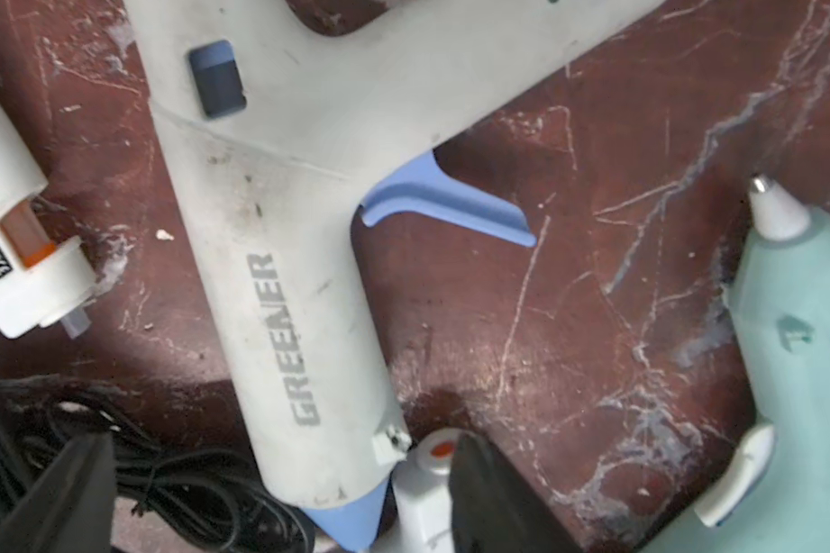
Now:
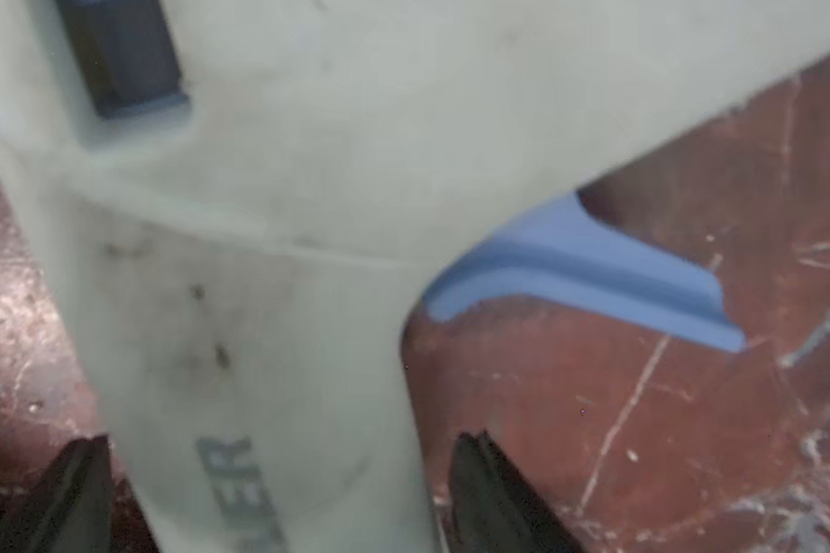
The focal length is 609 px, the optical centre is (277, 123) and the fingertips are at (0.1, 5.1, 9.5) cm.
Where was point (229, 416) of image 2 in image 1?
[262, 243]
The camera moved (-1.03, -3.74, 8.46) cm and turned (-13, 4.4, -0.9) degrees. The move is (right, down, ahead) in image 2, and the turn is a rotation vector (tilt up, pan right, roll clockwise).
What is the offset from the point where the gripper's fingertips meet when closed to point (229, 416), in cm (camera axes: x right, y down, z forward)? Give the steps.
Match in image 1: (262, 243)
Lens distortion: small
Corrected for the turn = (262, 243) rotated by (13, -4.4, 0.9) degrees = (215, 103)
Disparity in y = 103 - 416 = -313 px
Pixels from centre = 103 - 123 = -20 px
Depth = (focal length * move down - pixels from centre * move ahead) / disparity = (609 * (-3.74) - (-20) * 8.46) / (-313) = (-2277.66 - (-169.2)) / (-313) = -2108.46 / (-313) = 6.7 cm
Right of the camera: about -0.5 cm
Down from the camera: about 3.0 cm
From the fingertips = (right, down, depth) - fingertips = (-0.5, 3.0, 6.7) - (0.1, 5.1, 9.5) = (-0.6, -2.1, -2.8) cm
If I closed now, would that point be between the fingertips? no
